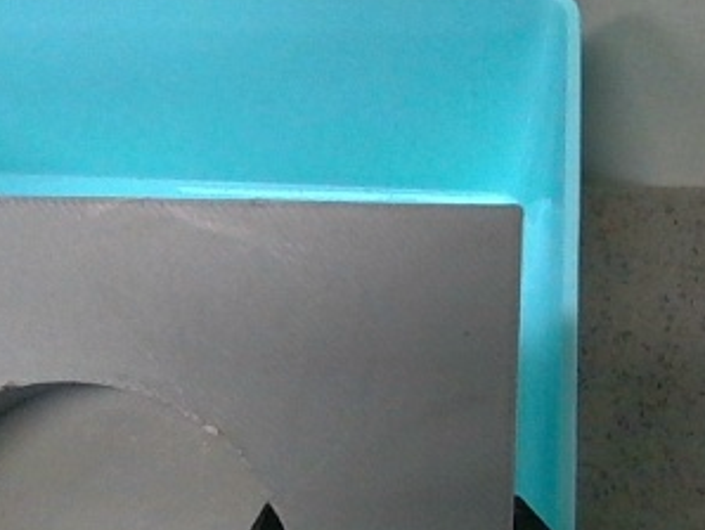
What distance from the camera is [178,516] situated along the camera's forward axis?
9.9 centimetres

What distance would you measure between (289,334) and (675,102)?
0.293m

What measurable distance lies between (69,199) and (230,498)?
35 mm

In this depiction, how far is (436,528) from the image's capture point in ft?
0.284

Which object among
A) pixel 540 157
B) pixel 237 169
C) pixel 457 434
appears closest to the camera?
pixel 457 434

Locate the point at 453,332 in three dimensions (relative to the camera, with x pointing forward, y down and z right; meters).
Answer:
(0.089, 0.006, 0.009)

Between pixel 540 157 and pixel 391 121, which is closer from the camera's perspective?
pixel 540 157

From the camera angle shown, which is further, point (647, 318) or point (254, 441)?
point (647, 318)

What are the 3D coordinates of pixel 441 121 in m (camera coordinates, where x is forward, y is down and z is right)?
(0.353, -0.052, 0.032)

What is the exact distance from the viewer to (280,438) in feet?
0.293

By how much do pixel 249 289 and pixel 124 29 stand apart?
10.43 inches

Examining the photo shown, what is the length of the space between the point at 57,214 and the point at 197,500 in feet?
0.110

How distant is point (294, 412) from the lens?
0.089 m

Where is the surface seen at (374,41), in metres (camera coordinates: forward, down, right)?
(0.323, -0.075, 0.007)

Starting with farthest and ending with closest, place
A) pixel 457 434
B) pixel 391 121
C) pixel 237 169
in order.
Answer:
pixel 237 169, pixel 391 121, pixel 457 434

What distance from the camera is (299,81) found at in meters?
0.343

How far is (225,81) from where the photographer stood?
1.138 feet

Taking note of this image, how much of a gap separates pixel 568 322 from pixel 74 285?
0.166m

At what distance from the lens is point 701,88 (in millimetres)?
339

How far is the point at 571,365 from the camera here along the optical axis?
0.231 meters

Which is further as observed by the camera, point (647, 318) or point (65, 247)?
point (647, 318)

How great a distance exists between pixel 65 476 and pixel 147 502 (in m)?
0.010

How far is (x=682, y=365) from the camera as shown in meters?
0.339
